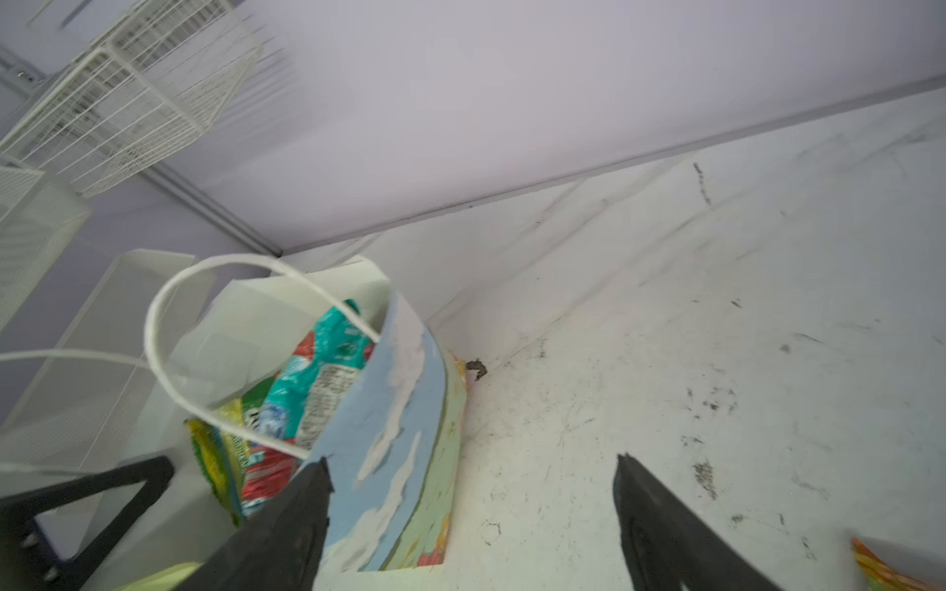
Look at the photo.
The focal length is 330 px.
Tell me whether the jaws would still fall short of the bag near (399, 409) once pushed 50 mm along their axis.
Yep
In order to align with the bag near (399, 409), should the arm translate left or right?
left
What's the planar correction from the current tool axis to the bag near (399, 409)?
49 mm left, 86 mm down
